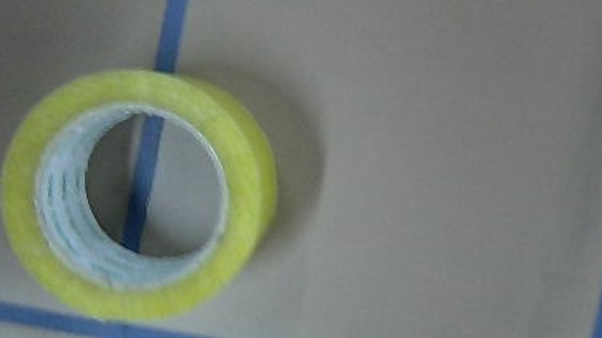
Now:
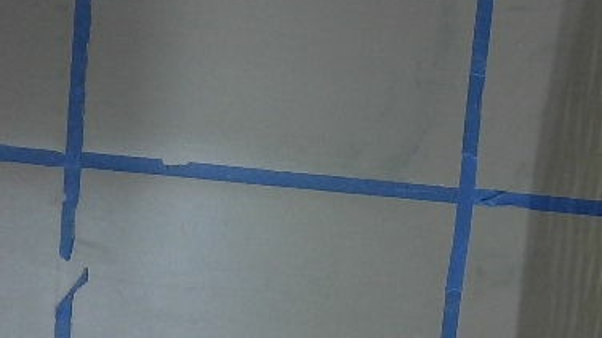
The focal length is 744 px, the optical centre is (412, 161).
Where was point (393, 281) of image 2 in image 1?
out of view
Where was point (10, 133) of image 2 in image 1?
[39, 293]
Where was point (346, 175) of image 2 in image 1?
out of view
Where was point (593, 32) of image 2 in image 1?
out of view
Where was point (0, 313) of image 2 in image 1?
out of view
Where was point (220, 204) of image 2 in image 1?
out of view
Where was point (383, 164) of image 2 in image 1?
out of view
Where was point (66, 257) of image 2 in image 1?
out of view
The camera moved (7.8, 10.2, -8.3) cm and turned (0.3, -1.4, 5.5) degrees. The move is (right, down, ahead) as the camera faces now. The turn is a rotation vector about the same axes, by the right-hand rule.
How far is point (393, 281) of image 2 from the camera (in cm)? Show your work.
Match in image 1: out of view, so can't triangulate
Depth ≈ 47.3 cm
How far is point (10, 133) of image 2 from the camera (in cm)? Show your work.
Match in image 1: (39, 293)
Lens distortion: small
Corrected for the turn = (39, 293) rotated by (-0.3, 1.4, -5.5) degrees = (75, 329)
Parallax in y = 329 - 133 = 196 px
Pixels from centre = 329 - 161 = 168 px
Depth = (focal length * move down - pixels from centre * move ahead) / parallax = (744 * 10.2 - 168 * (-8.3)) / 196 = (7588.8 - (-1394.4)) / 196 = 8983.2 / 196 = 45.8 cm
